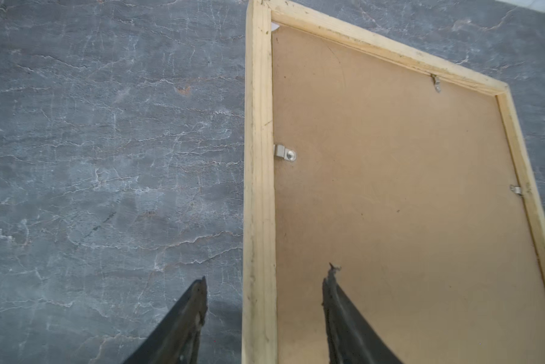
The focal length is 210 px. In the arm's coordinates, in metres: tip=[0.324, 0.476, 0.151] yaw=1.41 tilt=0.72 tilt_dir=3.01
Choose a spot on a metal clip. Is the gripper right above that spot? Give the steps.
Metal clip: at (282, 152)
Where the gripper would land: (260, 283)
Gap right in the picture ≈ 0.015 m
Gap up in the picture ≈ 0.076 m
Picture right, in the arm's axes = (cos(yaw), sin(yaw)) = (cos(1.41), sin(1.41)) = (0.160, 0.987)
Picture up, in the arm's axes = (-sin(yaw), cos(yaw)) = (-0.987, 0.160)
Move = gap right · picture right + gap up · picture up = 0.015 · (0.160, 0.987) + 0.076 · (-0.987, 0.160) = (-0.073, 0.027) m
Target = tip + move = (0.324, 0.476) + (-0.073, 0.027) = (0.251, 0.503) m
Length of the move = √((-0.073)² + 0.027²) = 0.078 m
Lined up (within 0.02 m)? 0.078 ≥ 0.02, so no
